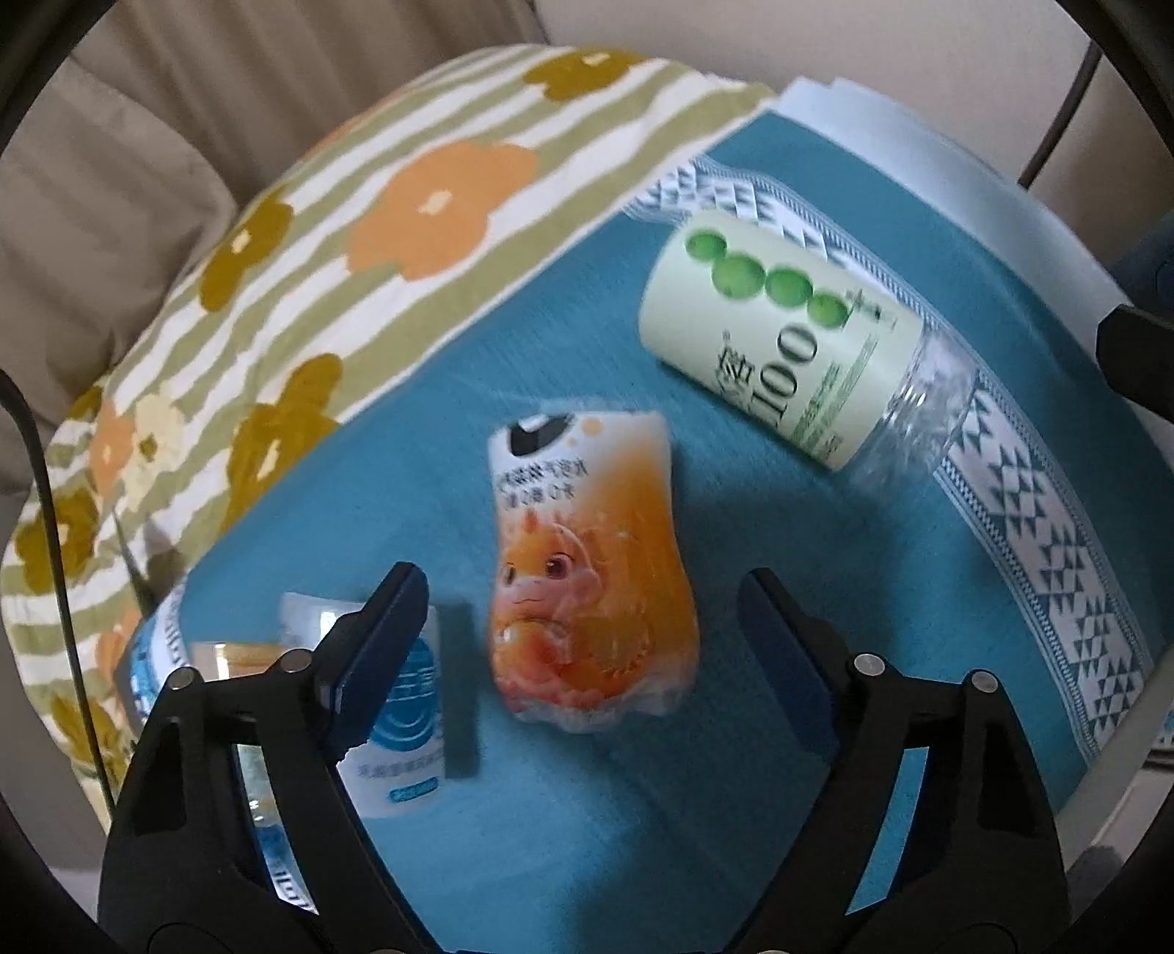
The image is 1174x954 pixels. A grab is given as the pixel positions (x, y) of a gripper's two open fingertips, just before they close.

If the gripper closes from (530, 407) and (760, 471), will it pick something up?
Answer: No

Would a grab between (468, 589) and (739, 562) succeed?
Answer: Yes

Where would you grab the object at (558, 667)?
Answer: [[478, 589], [724, 559]]

